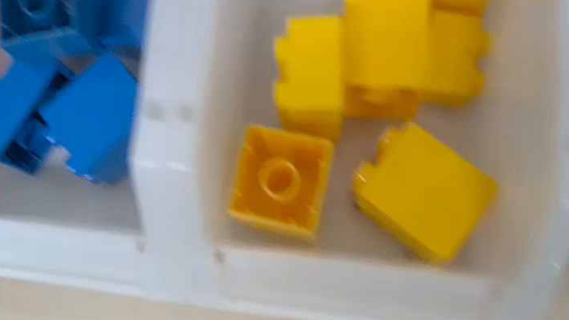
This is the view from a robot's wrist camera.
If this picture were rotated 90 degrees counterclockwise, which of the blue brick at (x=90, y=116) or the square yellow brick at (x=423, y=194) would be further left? the blue brick
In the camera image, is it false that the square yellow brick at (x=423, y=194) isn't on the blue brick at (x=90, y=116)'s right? yes
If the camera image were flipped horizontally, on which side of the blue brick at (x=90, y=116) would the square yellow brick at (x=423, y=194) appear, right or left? left
